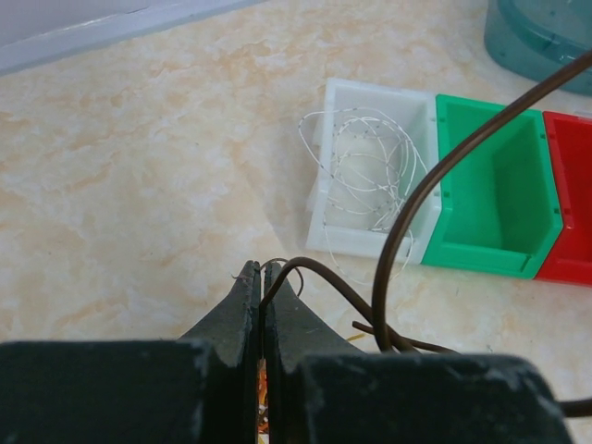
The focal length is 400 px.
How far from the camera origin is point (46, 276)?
0.386 metres

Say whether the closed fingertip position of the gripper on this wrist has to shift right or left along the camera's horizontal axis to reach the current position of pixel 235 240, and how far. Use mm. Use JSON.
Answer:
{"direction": "left", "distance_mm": 54}

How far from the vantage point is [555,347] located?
44.2cm

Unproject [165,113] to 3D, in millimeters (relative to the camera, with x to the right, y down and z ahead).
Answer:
(-161, -134, 479)

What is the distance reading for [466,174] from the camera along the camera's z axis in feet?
1.658

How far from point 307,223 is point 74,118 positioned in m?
0.305

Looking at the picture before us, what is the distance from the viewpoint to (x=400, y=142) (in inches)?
19.29

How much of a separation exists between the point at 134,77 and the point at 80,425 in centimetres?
54.0

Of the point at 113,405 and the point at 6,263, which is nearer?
the point at 113,405

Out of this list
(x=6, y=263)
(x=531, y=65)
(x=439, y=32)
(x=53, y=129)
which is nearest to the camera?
(x=6, y=263)

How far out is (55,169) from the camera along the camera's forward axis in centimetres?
42.9

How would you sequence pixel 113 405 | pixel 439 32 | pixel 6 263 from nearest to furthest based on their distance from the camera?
pixel 113 405, pixel 6 263, pixel 439 32

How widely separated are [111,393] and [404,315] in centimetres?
42.8

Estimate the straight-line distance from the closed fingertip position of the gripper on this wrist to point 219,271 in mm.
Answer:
278

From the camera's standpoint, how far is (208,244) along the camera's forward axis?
425 millimetres

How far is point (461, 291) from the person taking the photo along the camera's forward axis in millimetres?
450

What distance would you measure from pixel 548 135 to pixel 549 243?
121 mm

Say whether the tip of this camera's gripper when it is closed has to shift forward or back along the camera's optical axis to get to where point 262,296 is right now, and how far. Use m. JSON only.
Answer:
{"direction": "back", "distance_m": 0.040}

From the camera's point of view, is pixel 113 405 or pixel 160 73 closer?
pixel 113 405

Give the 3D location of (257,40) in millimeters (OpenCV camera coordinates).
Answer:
(-54, -250, 545)

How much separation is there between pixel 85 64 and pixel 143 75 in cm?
7.7

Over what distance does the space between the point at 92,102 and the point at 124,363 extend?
0.522 metres

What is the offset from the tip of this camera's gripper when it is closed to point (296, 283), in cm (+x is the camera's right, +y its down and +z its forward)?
(1.2, 4.6, 27.6)

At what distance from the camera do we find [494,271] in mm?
431

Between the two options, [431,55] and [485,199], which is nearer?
[485,199]

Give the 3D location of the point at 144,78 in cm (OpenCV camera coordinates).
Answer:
(-19.4, -18.4, 49.4)

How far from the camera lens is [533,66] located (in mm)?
552
